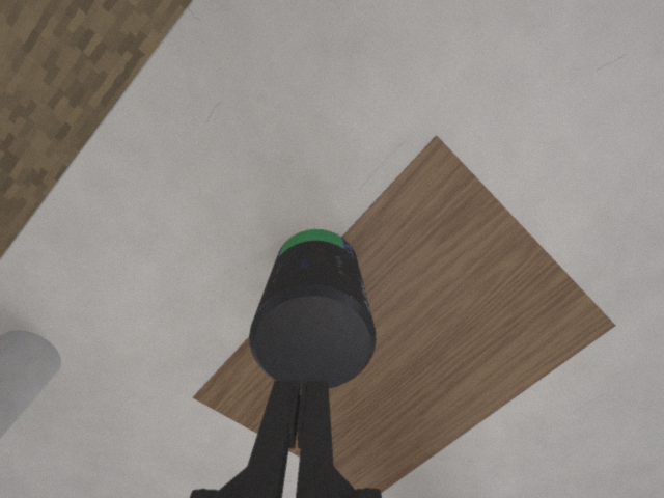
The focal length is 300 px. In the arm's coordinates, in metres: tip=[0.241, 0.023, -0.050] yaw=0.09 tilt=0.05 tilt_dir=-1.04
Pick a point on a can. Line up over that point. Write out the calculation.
Can: pixel (313, 313)
Going straight down, the gripper lands at: (306, 328)
Offset right in the picture ≈ 0.004 m
Offset up in the picture ≈ 0.010 m
Picture right, in the arm's axes = (cos(yaw), sin(yaw)) = (cos(0.09), sin(0.09)) = (0.996, 0.090)
Picture up, in the arm's axes = (-sin(yaw), cos(yaw)) = (-0.090, 0.996)
Move = offset right * picture right + offset up * picture up = 0.004 * (0.996, 0.090) + 0.010 * (-0.090, 0.996) = (0.003, 0.010) m
New position = tip + move = (0.241, 0.023) + (0.003, 0.010) = (0.244, 0.033) m
Length of the move = sqrt(0.003^2 + 0.010^2) = 0.010 m
Lined up before the move (within 0.02 m)? 0.010 < 0.02, so yes
